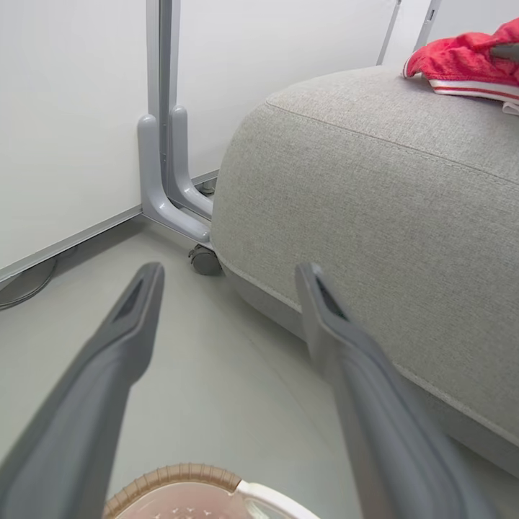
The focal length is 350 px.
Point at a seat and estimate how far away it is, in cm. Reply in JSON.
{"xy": [466, 238], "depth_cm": 28.7}
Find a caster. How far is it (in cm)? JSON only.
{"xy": [204, 259], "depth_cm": 63.9}
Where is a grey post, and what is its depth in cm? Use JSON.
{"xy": [156, 142], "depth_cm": 61.1}
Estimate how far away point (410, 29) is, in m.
1.224
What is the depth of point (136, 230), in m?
0.730
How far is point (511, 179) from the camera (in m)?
0.274
